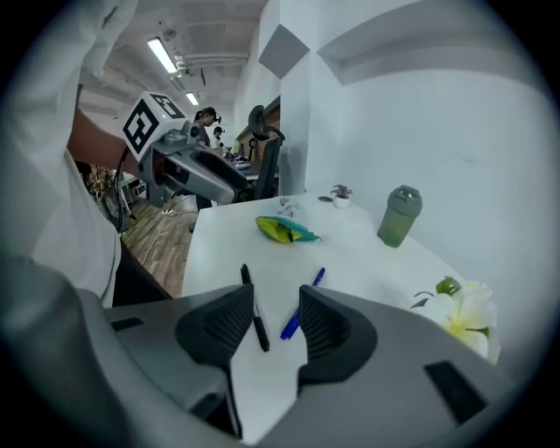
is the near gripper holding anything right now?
No, there's nothing held between its fingers.
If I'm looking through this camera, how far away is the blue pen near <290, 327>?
The camera is 146 millimeters from the blue pen near <290, 327>.
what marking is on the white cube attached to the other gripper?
It has black-and-white square fiducial markers on its faces.
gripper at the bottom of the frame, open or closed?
Open
